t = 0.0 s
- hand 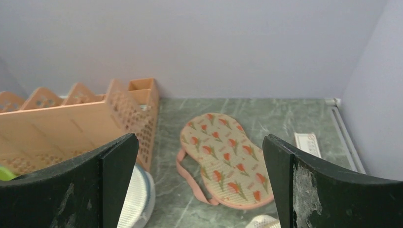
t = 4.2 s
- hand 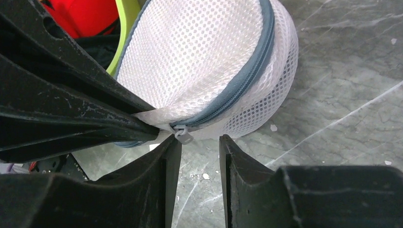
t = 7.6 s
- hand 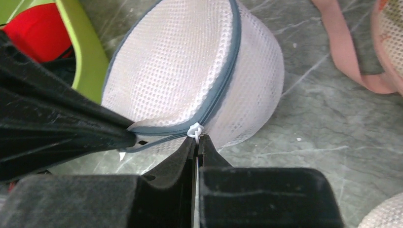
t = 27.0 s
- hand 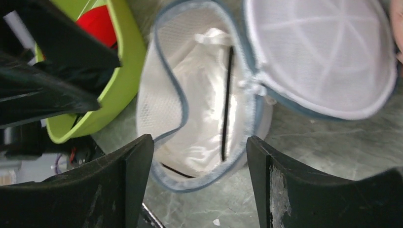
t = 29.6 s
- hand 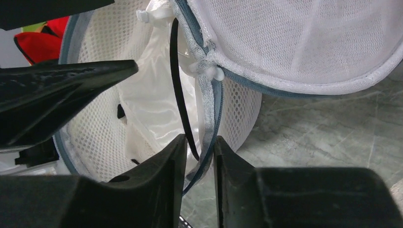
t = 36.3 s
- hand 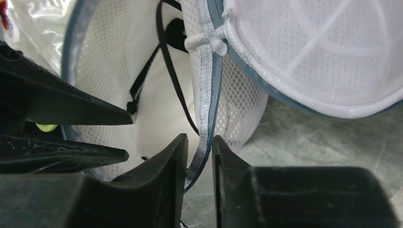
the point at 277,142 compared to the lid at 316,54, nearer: The lid at 316,54.
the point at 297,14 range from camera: 12.9 cm.
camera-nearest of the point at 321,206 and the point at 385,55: The point at 321,206.
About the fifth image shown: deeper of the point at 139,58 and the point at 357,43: The point at 139,58.
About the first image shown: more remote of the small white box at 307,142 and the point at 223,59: The point at 223,59.
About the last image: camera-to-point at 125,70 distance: 22.3 cm.
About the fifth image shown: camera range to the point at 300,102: 19.2 cm.
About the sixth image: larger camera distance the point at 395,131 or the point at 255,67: The point at 395,131.
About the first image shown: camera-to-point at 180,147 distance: 64.2 cm.
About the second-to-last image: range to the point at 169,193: 8.9 cm.
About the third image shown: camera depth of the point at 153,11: 20.7 cm.
